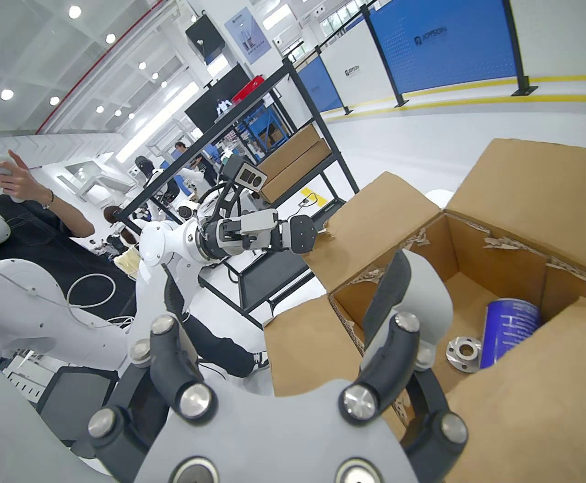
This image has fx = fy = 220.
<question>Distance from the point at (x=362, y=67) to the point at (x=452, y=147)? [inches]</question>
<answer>62.6 in</answer>
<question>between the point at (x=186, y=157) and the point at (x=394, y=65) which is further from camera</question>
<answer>the point at (x=394, y=65)</answer>
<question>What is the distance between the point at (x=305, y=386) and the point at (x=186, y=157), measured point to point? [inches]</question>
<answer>28.7 in</answer>
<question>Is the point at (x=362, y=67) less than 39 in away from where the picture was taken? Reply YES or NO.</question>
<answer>NO</answer>
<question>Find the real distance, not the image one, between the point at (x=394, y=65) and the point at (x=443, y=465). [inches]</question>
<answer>119.1 in</answer>
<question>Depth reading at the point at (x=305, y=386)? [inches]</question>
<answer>10.7 in</answer>
